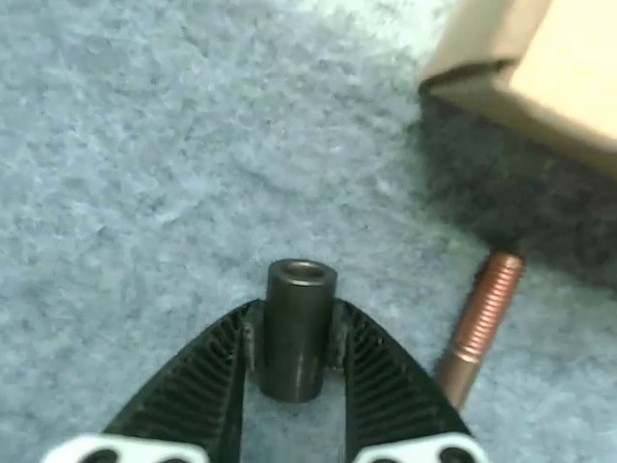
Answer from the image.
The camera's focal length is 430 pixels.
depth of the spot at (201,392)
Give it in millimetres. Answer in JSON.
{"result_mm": 89}
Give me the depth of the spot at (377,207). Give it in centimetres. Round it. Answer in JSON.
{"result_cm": 11}
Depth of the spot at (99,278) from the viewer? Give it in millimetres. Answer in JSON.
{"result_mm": 126}
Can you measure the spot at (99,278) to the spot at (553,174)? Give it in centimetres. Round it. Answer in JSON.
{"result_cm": 13}
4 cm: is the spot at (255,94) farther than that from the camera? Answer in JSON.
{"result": true}
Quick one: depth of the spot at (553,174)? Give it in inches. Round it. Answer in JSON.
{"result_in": 4}
